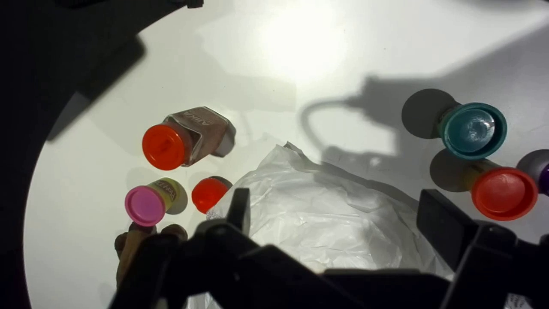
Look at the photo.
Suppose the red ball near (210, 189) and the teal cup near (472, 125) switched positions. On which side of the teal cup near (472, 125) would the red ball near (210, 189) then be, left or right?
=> right
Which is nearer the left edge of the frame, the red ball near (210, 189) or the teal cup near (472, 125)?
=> the red ball
